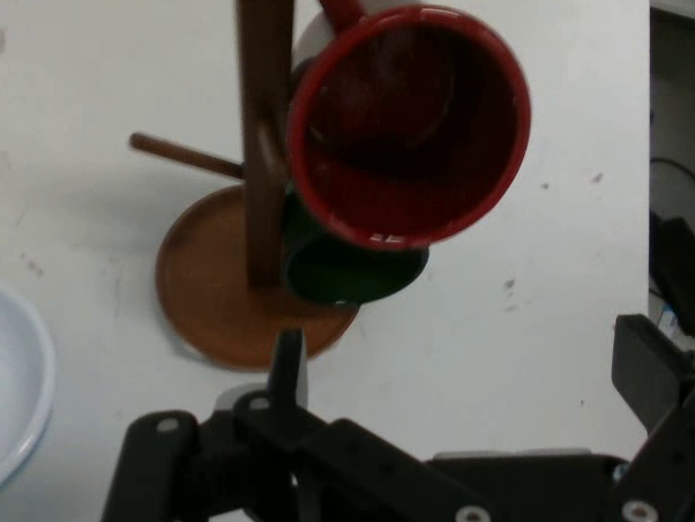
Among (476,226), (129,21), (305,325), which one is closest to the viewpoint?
(305,325)

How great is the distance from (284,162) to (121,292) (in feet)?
0.823

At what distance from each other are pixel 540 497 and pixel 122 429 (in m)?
0.385

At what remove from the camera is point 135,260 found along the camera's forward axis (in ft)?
1.635

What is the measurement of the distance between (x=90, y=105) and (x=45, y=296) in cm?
16.6

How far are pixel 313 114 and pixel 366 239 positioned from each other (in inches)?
3.49

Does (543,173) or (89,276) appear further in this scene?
(543,173)

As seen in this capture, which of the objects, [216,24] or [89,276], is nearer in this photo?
[89,276]

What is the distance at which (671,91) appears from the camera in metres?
1.362

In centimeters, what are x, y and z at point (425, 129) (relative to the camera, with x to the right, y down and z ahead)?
(3.9, -6.6, 35.4)

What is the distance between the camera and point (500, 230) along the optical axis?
54.6 centimetres

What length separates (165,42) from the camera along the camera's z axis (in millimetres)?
594

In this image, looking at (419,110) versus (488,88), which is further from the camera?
(419,110)

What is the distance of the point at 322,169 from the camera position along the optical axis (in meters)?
0.328

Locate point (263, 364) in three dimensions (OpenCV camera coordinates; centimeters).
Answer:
(-5.5, 6.8, 45.9)

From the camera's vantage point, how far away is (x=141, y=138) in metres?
0.345

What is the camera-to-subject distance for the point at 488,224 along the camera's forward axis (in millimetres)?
548

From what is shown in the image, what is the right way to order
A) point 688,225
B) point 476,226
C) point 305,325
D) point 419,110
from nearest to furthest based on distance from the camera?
1. point 419,110
2. point 305,325
3. point 476,226
4. point 688,225

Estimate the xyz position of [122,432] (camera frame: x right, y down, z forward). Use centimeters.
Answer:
(-14.2, 10.8, 44.2)

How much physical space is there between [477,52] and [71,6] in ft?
1.466

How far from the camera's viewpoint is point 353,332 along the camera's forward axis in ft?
1.614

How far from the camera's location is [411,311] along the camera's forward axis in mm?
505

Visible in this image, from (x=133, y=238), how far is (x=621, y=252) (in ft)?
1.216
